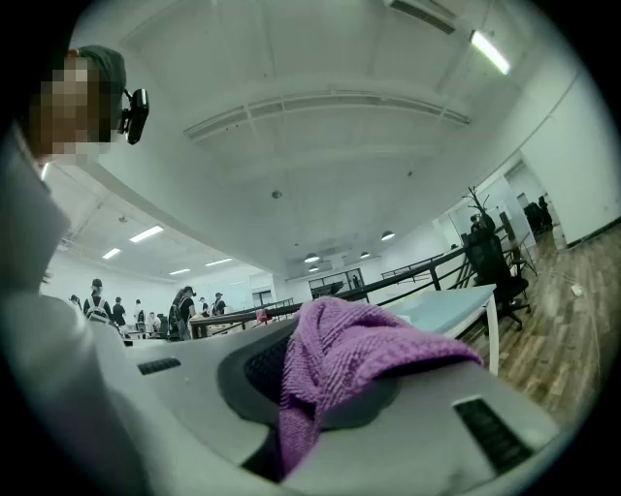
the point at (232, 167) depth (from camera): 2.337 m
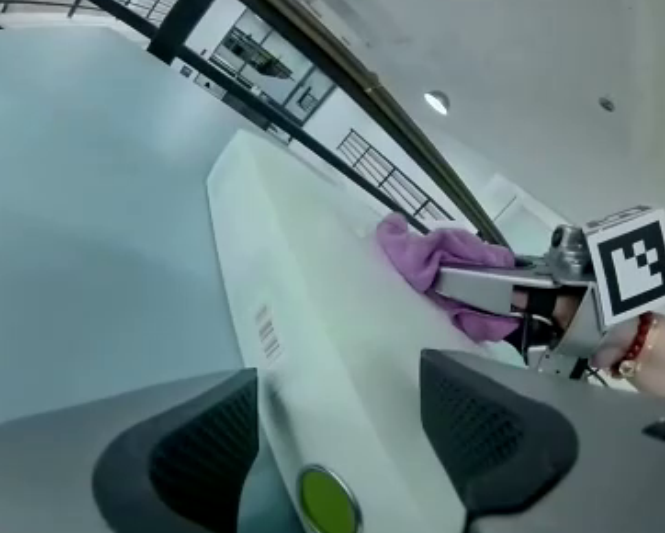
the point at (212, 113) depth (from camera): 0.399 m
